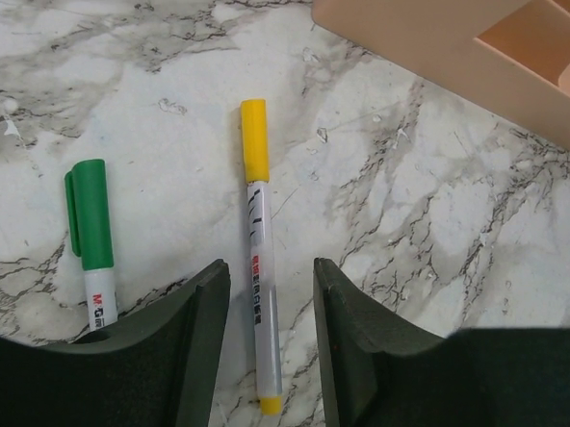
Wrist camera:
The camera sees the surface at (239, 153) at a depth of 182mm.
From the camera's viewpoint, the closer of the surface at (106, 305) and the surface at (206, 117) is the surface at (106, 305).
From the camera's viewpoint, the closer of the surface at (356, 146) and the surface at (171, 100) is the surface at (171, 100).
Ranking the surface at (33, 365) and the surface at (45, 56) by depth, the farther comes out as the surface at (45, 56).
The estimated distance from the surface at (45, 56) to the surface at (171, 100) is 50mm.
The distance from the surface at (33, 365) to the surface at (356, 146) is 194mm.
